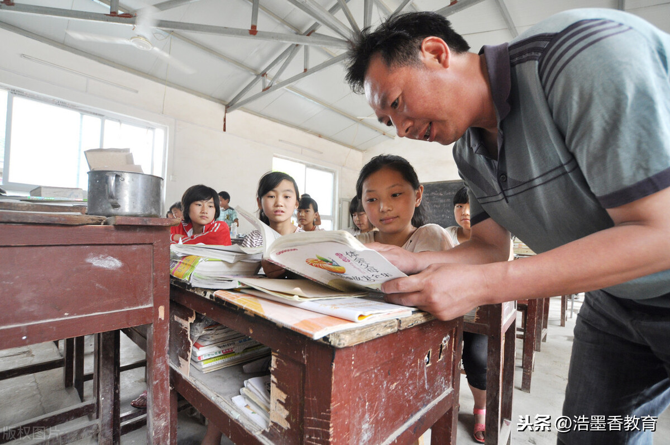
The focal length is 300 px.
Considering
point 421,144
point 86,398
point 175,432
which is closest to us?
point 175,432

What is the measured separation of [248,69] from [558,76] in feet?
18.4

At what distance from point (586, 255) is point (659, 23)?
5363mm

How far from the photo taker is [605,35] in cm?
45

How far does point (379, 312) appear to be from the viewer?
1.72 feet

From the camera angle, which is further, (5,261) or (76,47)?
(76,47)

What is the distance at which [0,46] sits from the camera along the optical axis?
3709mm

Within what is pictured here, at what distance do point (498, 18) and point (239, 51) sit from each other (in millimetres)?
3750

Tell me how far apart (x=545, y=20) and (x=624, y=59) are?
20cm

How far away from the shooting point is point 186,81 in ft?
17.1

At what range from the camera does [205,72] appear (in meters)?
5.09

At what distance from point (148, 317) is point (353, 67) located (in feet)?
2.95

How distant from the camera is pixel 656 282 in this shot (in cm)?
55

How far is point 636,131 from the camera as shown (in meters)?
0.42

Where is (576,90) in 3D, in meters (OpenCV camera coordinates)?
(0.38, -0.21, 0.48)

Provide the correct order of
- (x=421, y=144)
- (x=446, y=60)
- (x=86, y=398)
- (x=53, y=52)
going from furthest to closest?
(x=421, y=144)
(x=53, y=52)
(x=86, y=398)
(x=446, y=60)

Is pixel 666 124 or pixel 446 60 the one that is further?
pixel 446 60

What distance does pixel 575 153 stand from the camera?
1.67ft

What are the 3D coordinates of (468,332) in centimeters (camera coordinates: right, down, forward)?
(67, 56, 153)

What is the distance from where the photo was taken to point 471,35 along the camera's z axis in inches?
175

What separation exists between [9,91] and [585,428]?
6.12m

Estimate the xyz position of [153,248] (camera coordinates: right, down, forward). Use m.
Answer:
(-0.52, 0.07, 0.87)

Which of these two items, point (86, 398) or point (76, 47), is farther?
point (76, 47)
